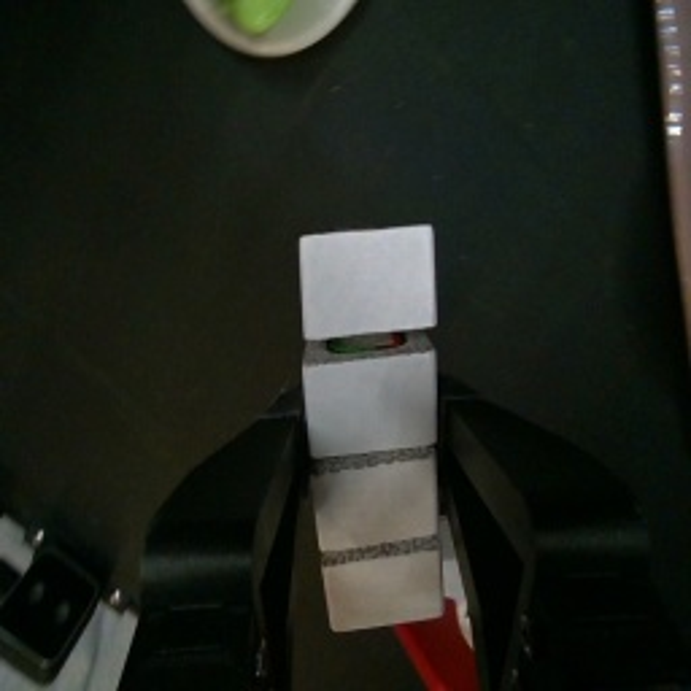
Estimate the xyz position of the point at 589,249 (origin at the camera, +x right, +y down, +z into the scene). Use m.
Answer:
(0.113, -0.033, 0.196)

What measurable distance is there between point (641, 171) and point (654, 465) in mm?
116

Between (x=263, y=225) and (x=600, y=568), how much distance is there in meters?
0.180

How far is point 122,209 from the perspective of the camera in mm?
221

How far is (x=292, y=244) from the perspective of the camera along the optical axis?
21.3 centimetres

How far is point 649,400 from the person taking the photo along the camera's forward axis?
21.3cm

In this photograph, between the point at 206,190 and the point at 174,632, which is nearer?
the point at 174,632

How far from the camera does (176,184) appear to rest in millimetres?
214

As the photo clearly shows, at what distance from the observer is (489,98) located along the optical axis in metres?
0.186

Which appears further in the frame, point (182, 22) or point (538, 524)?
point (182, 22)

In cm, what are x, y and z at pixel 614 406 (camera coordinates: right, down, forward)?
(13.7, 2.4, 21.6)

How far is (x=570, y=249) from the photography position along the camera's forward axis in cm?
19.7

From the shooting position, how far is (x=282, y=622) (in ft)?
0.333

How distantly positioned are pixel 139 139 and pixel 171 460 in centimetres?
13.7

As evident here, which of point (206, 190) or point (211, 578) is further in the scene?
point (206, 190)

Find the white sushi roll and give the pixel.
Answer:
(371, 406)

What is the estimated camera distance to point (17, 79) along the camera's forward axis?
207 millimetres

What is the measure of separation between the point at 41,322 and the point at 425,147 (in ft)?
0.748
